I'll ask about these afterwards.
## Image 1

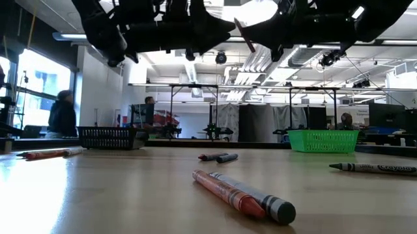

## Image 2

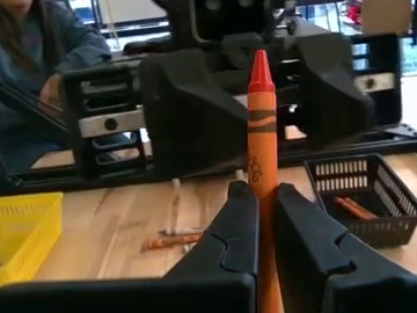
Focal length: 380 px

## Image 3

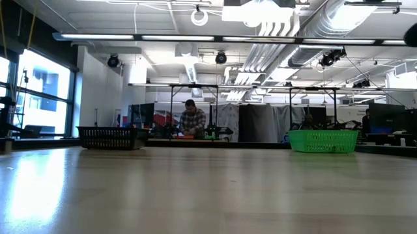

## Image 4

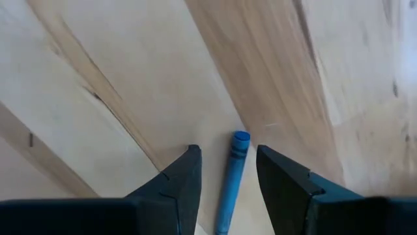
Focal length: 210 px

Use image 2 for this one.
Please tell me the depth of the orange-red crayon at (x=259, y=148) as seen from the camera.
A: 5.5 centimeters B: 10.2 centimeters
B

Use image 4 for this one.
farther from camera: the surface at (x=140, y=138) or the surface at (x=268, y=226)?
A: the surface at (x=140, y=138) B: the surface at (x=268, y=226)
B

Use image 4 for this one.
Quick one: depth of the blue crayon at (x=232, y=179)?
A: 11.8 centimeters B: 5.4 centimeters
A

